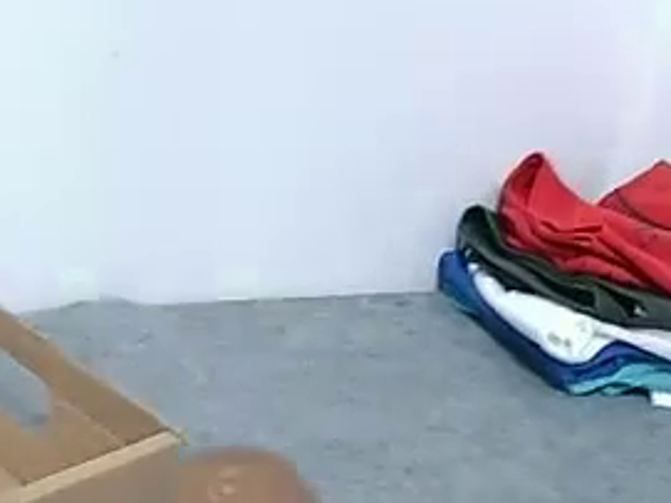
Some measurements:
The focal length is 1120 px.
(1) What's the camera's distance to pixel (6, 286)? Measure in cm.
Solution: 57.2 cm.
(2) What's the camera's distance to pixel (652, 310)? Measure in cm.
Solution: 69.8 cm.
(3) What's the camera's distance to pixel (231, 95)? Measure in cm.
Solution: 60.4 cm.
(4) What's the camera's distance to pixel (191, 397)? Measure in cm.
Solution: 54.8 cm.
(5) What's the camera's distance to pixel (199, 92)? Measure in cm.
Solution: 59.2 cm.
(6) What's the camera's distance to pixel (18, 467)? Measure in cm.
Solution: 44.3 cm.
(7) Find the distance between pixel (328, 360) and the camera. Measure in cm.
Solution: 63.2 cm.
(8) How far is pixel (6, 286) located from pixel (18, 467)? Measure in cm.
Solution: 15.2 cm.
